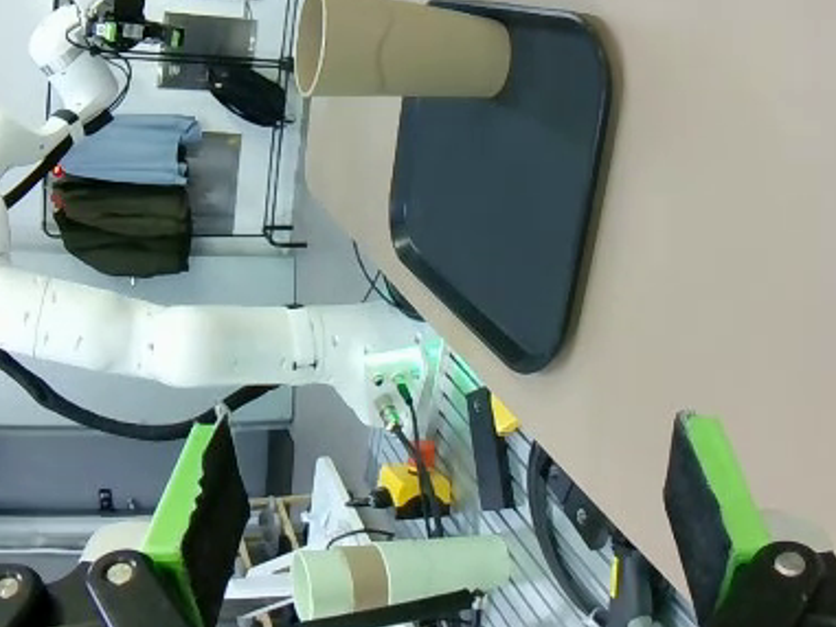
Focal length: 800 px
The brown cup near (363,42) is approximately 0.07 metres in width.
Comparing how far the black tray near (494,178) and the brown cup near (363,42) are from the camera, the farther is the black tray.
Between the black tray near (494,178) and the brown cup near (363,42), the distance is 0.16 metres.
